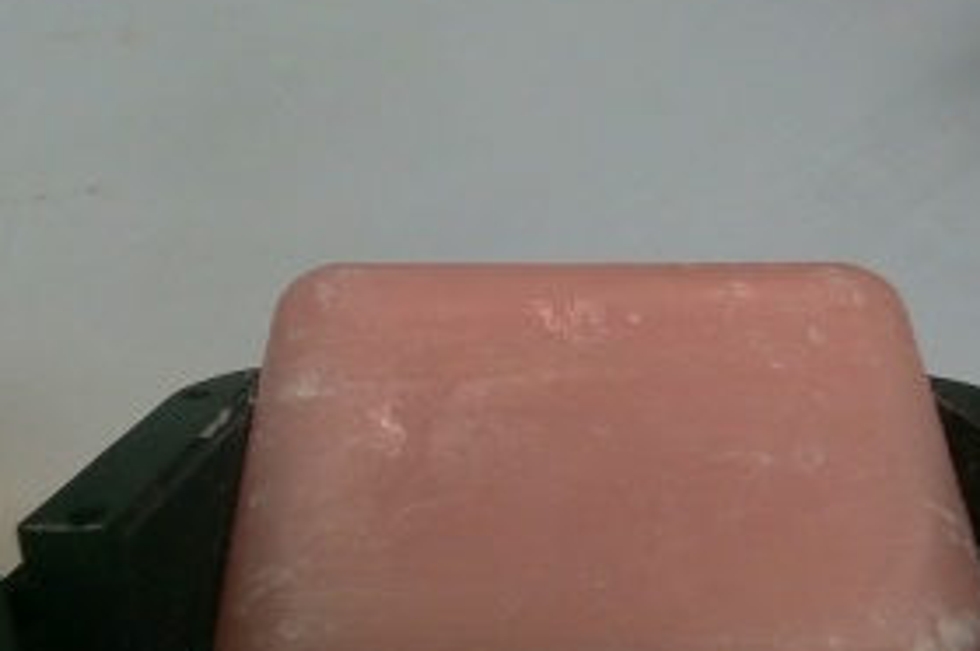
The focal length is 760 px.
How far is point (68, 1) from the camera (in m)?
0.256
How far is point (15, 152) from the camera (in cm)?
21.6
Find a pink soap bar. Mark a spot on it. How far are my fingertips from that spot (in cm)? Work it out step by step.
Where the fingertips would meet: pixel (572, 418), depth: about 11.4 cm
Pink soap bar: pixel (603, 530), depth: about 7.3 cm
Forward = object depth - fingertip depth = 7.3 - 11.4 = -4.1 cm
Right of the fingertips: about 0.0 cm
Down from the fingertips: about 0.8 cm
Straight-line distance = sqrt(forward^2 + right^2 + down^2) = sqrt((-4.1)^2 + 0.0^2 + 0.8^2) = 4.2 cm
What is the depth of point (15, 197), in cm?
20.7
